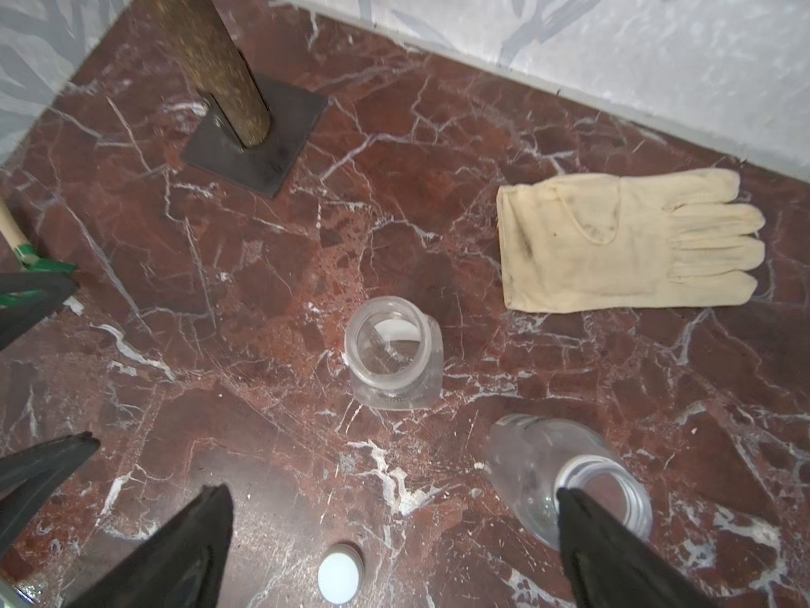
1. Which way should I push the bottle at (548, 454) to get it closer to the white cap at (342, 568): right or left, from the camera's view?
left
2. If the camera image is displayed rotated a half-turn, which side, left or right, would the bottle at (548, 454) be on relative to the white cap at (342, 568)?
left
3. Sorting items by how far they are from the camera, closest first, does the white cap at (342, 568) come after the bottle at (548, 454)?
yes
